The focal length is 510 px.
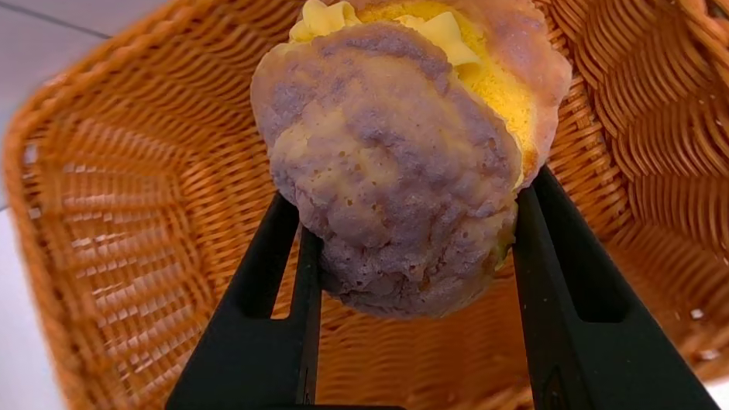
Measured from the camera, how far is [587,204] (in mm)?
227

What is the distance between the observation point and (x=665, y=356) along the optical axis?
7.6 centimetres

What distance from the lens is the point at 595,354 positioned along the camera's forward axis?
0.251ft

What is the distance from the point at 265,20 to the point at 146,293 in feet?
0.504

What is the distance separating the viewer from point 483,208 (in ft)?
0.322

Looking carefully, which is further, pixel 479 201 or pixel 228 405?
pixel 479 201

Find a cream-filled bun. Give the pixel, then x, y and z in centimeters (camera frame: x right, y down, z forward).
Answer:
[404, 135], at (0.7, -1.3, 9.1)

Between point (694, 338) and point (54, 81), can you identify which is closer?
point (694, 338)

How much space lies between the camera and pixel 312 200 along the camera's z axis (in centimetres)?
9.6

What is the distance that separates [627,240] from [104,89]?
9.41 inches

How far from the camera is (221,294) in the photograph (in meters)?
0.295

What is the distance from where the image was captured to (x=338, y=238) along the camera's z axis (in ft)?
0.331

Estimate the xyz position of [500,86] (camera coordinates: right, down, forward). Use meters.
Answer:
(0.028, -0.024, 0.103)

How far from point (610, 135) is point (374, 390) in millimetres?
147

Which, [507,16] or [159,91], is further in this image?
[159,91]

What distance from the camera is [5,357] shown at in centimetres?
38.1

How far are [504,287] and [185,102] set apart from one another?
0.587 feet

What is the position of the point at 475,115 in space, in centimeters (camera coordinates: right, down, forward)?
(2.1, -1.7, 9.5)
